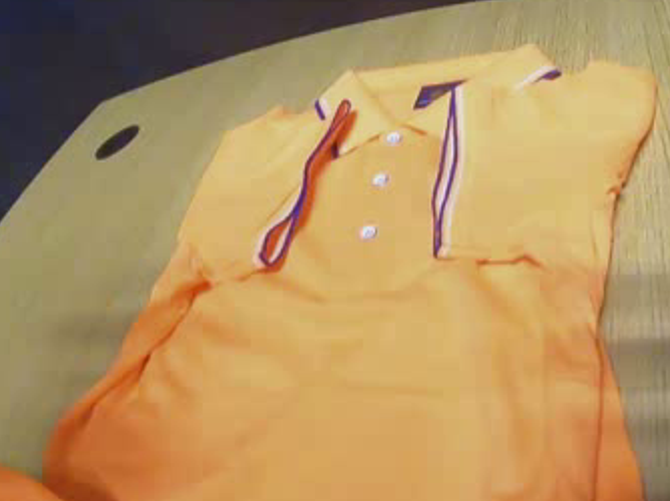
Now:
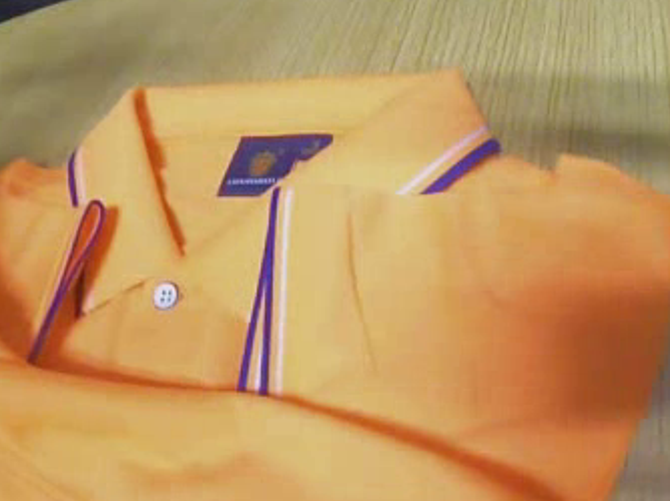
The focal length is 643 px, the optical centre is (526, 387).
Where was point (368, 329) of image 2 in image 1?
[505, 130]
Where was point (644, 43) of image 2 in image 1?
[631, 31]
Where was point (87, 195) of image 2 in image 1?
[334, 112]
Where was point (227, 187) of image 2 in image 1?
[418, 104]
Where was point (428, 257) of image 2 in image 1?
[530, 106]
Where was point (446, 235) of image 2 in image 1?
[538, 99]
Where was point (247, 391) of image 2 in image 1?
[447, 156]
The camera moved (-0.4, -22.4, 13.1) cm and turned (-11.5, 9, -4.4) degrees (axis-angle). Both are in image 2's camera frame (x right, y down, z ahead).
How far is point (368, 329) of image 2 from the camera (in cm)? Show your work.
In image 1: (505, 130)
Lens distortion: too large to triangulate
Estimated depth: about 17.6 cm
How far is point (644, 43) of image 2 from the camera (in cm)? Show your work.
In image 1: (631, 31)
Lens distortion: too large to triangulate
Estimated depth: about 23.6 cm
